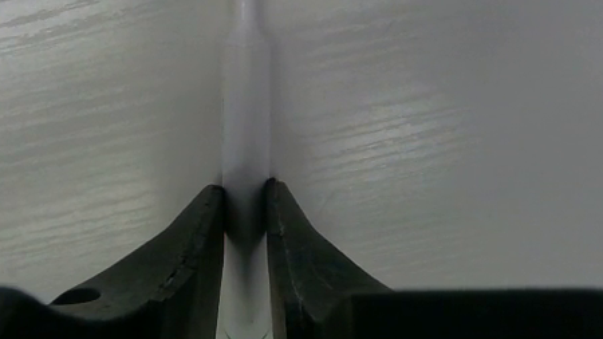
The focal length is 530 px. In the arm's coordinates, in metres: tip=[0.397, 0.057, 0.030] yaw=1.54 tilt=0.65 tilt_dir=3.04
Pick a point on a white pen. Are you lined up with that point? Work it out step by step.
White pen: pixel (244, 296)
Going straight down, the gripper lands at: (245, 195)
Offset right in the image ≈ -0.001 m
Offset up in the image ≈ -0.028 m
Image right, in the arm's axes = (cos(yaw), sin(yaw)) = (cos(1.54), sin(1.54)) = (0.031, 1.000)
Image up, in the arm's axes = (-sin(yaw), cos(yaw)) = (-1.000, 0.031)
Move = offset right × image right + offset up × image up = -0.001 × (0.031, 1.000) + (-0.028) × (-1.000, 0.031) = (0.028, -0.002) m
New position = tip + move = (0.397, 0.057) + (0.028, -0.002) = (0.425, 0.055) m
Length of the move = √(0.028² + (-0.002)²) = 0.028 m
Lined up (within 0.02 m)? 0.028 ≥ 0.02, so no
